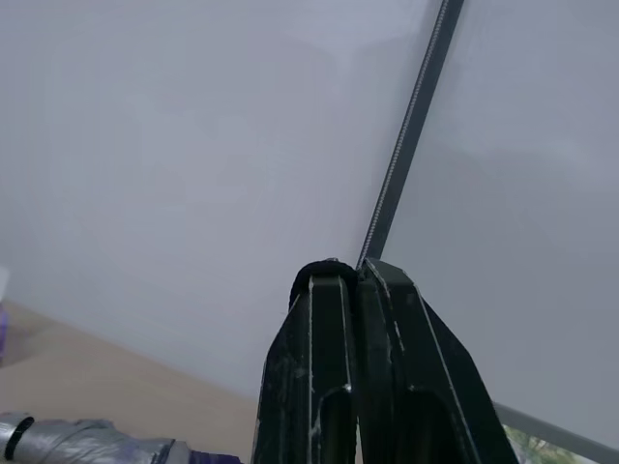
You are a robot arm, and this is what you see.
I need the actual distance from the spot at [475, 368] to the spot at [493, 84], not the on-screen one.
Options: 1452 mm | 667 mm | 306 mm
667 mm
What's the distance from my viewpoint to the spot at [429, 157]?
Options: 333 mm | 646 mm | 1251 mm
646 mm
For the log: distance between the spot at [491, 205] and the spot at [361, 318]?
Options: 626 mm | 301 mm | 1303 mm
626 mm
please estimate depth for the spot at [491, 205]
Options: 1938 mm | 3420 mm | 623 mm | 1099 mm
623 mm
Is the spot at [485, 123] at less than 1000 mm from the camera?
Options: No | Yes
Yes
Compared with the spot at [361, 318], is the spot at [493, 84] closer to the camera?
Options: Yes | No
No
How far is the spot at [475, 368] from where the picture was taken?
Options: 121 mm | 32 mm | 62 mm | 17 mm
62 mm
